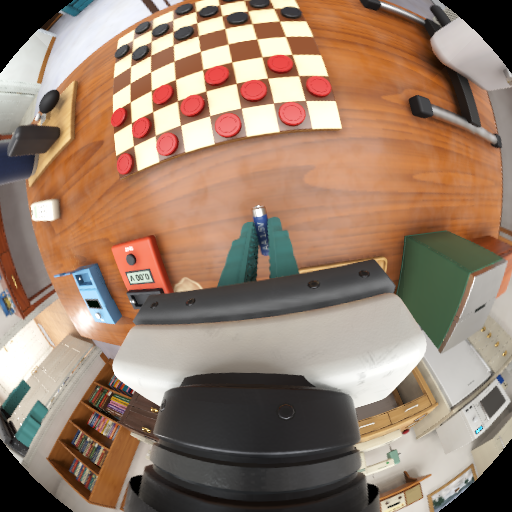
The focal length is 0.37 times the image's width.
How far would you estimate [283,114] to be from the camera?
0.534 ft

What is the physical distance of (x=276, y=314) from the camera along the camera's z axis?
0.061 metres

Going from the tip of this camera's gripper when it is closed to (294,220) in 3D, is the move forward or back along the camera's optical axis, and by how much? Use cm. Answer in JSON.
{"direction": "forward", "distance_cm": 4.2}

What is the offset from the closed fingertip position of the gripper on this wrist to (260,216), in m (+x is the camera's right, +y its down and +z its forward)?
(-0.003, -0.012, -0.011)

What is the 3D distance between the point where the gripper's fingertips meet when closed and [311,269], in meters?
0.094

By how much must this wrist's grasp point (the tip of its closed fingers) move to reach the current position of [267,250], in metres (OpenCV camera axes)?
(0.004, 0.019, 0.000)

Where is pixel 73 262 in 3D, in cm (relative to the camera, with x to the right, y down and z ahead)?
(-40.7, 1.4, 28.3)

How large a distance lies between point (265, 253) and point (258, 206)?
1.82 inches

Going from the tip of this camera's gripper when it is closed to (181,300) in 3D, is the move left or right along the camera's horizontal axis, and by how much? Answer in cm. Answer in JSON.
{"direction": "left", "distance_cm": 4.0}

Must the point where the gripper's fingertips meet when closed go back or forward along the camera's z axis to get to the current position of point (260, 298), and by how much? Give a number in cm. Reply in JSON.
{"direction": "back", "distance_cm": 11.6}

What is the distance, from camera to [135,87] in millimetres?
152

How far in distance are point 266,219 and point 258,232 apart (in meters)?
0.015

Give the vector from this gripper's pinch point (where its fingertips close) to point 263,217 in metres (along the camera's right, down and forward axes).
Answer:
(0.000, -0.011, -0.010)

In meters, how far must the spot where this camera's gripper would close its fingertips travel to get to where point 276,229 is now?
0.038

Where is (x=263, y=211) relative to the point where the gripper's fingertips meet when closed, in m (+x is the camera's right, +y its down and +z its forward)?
(0.000, -0.017, -0.011)

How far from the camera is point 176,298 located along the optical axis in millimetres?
79

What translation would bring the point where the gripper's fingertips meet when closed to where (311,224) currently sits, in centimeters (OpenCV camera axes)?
(6.2, -1.5, 4.3)

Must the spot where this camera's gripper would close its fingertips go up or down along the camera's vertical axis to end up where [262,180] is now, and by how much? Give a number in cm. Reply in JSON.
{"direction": "up", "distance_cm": 6.4}

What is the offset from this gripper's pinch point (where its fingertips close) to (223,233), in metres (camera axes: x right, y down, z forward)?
(-0.049, -0.004, 0.055)
